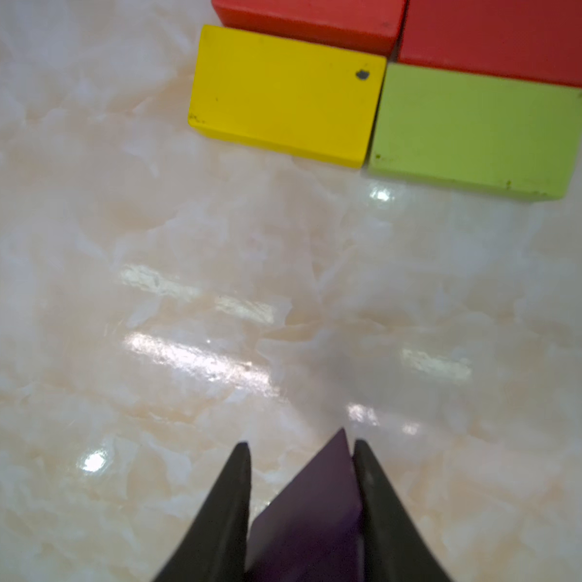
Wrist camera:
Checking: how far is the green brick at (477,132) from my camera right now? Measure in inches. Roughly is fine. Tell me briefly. Measured from the camera, the green brick at (477,132) is 4 inches away.
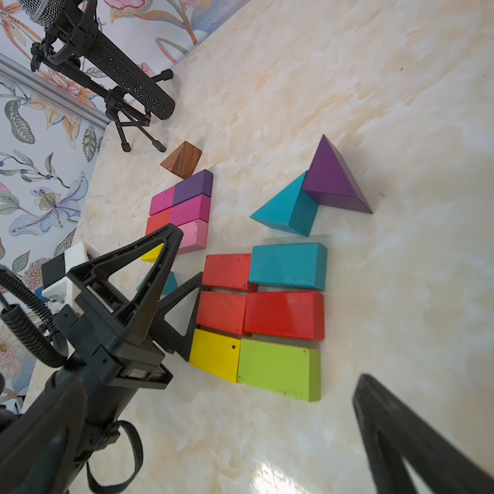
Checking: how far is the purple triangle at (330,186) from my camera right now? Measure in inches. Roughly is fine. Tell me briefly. Measured from the camera, the purple triangle at (330,186) is 7 inches away.
